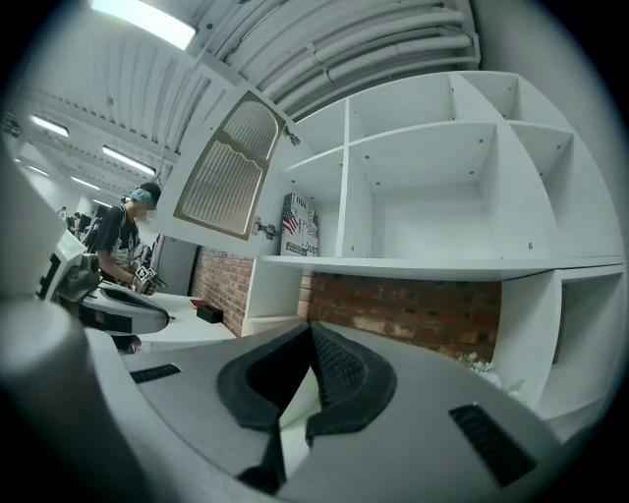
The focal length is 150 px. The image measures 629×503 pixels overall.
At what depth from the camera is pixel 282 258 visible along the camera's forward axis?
0.385 m

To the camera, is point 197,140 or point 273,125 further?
point 273,125

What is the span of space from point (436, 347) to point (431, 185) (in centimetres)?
53.8

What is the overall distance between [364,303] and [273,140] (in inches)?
27.81

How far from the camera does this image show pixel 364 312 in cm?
50.9

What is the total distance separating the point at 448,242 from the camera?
0.357 m

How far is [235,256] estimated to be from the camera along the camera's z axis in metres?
1.169

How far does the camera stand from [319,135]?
616 mm

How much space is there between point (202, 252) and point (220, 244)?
1919 mm

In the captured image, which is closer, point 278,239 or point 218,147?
point 218,147

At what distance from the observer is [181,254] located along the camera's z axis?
65.89 inches

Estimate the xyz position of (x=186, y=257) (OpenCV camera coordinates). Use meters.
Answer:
(-1.802, 0.150, 1.730)

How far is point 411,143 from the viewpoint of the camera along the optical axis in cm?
29.3

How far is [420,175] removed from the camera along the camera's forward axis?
1.270ft

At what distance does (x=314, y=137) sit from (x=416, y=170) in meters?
0.506

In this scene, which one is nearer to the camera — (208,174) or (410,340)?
(208,174)

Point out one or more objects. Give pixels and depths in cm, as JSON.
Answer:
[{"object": "door", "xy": [231, 167], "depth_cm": 37.7}]

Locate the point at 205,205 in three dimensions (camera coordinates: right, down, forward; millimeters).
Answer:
(-278, -108, 329)
